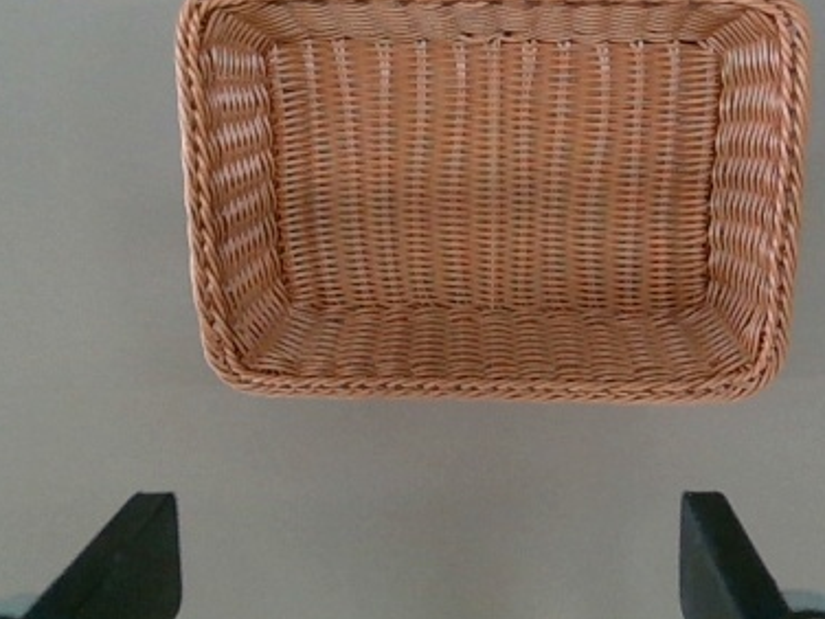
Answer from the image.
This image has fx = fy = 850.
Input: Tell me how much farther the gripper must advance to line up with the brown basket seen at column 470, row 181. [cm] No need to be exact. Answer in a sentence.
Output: The gripper's remaining advance to be level with the brown basket seen at column 470, row 181 is 37 cm.
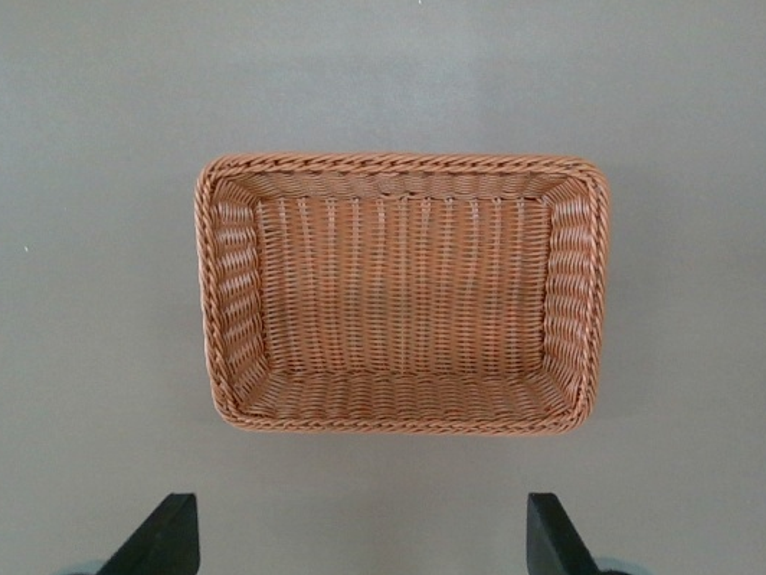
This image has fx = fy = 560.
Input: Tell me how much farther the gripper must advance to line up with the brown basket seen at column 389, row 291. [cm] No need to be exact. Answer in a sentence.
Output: The gripper's remaining advance to be level with the brown basket seen at column 389, row 291 is 37 cm.
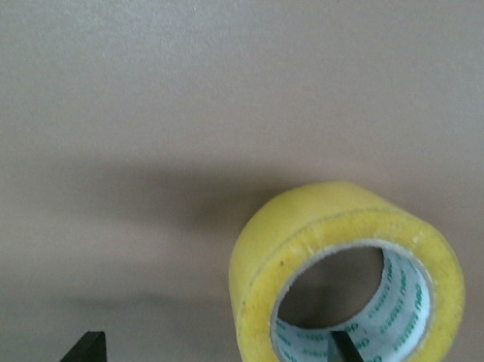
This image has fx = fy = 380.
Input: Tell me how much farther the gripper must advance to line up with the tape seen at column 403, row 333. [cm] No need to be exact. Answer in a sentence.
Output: The gripper's remaining advance to be level with the tape seen at column 403, row 333 is 2 cm.
